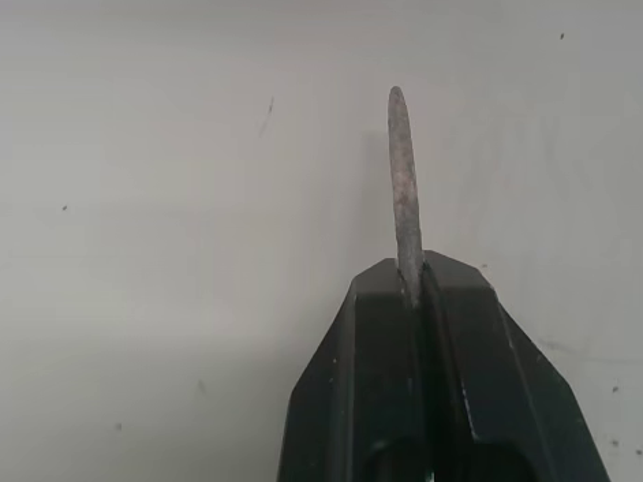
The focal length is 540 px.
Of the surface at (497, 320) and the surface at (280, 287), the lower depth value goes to the surface at (497, 320).
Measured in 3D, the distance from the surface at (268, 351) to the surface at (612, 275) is 75 mm.
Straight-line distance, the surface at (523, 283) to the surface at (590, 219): 23 mm.
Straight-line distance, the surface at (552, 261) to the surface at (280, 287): 59 mm.
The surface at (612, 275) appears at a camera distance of 111 mm.
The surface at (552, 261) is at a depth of 113 mm.
